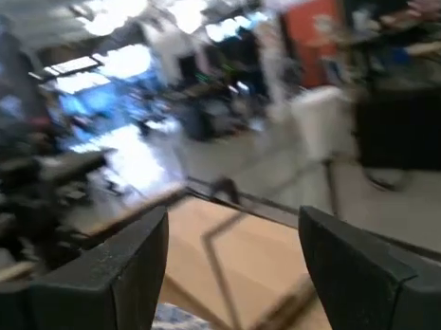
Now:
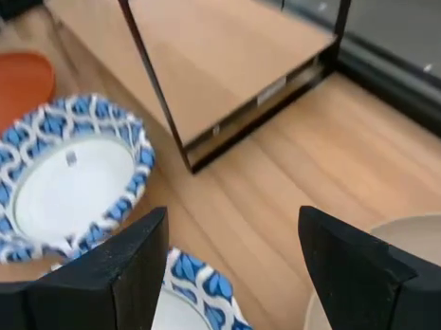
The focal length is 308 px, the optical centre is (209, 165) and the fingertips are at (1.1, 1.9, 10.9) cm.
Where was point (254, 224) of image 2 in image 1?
out of view
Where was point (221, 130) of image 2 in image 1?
[270, 322]
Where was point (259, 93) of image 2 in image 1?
[293, 288]
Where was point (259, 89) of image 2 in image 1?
[293, 286]
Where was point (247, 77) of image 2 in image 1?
[278, 277]
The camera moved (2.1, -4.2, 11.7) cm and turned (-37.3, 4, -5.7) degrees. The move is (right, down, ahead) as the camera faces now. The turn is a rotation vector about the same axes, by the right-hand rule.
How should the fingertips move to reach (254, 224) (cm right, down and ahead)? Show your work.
Match in image 1: out of view, so can't triangulate
Depth by eye ≈ 26.8 cm
Right of the camera = (x - centre x) · depth / focal length = (254 - 209) · 26.8 / 308 = 3.9 cm
Down from the camera = (y - centre y) · depth / focal length = (224 - 165) · 26.8 / 308 = 5.1 cm
From the fingertips = (right, down, depth) - fingertips = (3.9, 5.1, 26.8) - (1.1, 1.9, 10.9) = (2.8, 3.2, 15.9) cm
Between the fingers? no
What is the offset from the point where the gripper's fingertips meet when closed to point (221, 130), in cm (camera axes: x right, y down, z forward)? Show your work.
Match in image 1: (270, 322)
Lens distortion: small, but the shift is too small to rely on once the turn is undone
Depth by eye ≈ 28.9 cm
Right of the camera = (x - centre x) · depth / focal length = (221 - 209) · 28.9 / 308 = 1.1 cm
Down from the camera = (y - centre y) · depth / focal length = (130 - 165) · 28.9 / 308 = -3.3 cm
From the fingertips = (right, down, depth) - fingertips = (1.1, -3.3, 28.9) - (1.1, 1.9, 10.9) = (0.0, -5.2, 18.0) cm
Between the fingers? no
